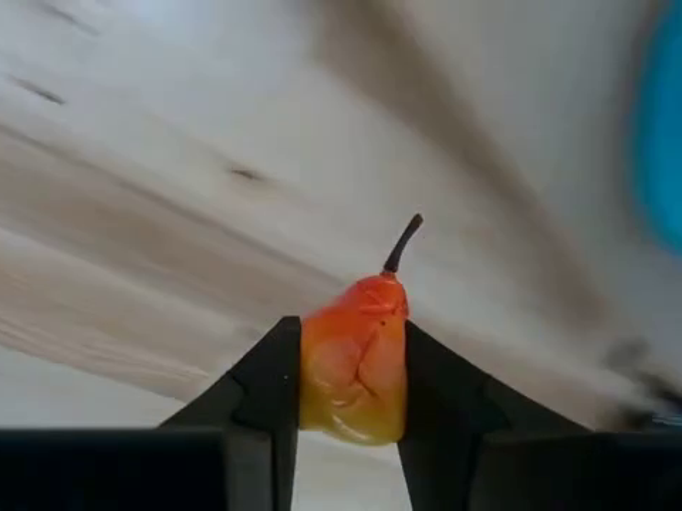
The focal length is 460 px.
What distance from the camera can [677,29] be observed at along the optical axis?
16.9cm

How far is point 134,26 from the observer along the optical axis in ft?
0.515

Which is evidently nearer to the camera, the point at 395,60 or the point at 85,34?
the point at 85,34

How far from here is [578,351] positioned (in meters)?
0.294

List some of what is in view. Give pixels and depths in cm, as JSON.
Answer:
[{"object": "small orange-yellow fruit", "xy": [353, 359], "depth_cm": 8.9}]

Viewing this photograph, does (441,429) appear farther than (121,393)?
No

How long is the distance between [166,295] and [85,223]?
4.3 cm

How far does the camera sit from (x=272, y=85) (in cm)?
18.1

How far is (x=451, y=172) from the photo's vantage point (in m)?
0.224

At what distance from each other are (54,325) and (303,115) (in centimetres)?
13.1

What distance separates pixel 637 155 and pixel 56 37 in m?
0.220

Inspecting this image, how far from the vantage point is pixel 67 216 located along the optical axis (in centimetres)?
16.4

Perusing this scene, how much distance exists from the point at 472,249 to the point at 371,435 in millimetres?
168

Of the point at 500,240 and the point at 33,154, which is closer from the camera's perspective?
the point at 33,154

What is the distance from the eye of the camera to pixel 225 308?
0.198m

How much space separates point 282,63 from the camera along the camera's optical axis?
0.181 metres

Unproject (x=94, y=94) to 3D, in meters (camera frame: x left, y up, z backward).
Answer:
(0.089, 0.058, -0.158)

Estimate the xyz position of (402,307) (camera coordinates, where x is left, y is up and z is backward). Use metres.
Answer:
(-0.013, -0.011, -0.103)
